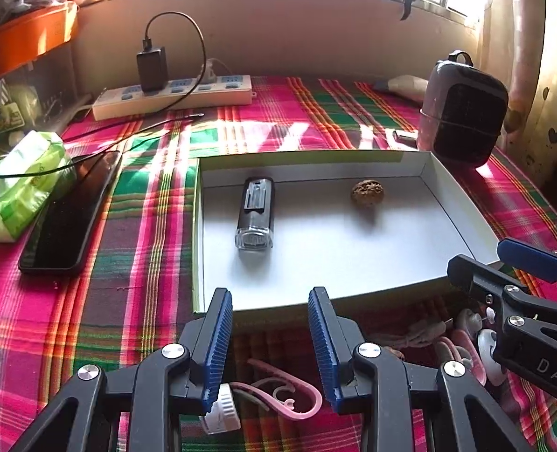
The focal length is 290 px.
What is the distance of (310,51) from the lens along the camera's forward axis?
0.50 meters

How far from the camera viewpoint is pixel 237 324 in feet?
0.51

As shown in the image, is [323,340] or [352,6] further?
[352,6]

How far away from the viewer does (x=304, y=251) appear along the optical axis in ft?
0.71

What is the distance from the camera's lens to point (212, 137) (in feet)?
1.06

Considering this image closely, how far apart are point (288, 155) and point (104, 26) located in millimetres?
489

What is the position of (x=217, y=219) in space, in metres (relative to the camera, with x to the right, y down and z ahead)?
(-0.050, -0.006, 0.233)

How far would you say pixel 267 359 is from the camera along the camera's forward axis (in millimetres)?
160

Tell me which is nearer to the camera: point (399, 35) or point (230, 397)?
point (230, 397)

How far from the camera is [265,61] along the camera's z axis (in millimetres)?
501

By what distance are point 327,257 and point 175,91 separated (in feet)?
1.09

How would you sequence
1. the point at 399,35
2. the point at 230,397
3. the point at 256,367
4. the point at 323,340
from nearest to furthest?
the point at 323,340
the point at 230,397
the point at 256,367
the point at 399,35

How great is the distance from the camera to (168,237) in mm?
220

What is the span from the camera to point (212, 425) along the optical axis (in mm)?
114

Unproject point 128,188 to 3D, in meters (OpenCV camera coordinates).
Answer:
(-0.149, -0.037, 0.256)

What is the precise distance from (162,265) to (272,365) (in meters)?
0.11

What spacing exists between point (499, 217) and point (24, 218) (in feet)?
1.69

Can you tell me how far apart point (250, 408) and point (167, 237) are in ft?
0.47

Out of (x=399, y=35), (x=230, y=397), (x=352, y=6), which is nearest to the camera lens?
(x=230, y=397)

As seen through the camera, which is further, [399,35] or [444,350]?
[399,35]

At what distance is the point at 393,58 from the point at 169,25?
468 mm

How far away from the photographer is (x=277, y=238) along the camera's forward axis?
8.83 inches

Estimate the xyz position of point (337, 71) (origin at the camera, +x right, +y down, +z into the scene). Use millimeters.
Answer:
(126, -322, 528)
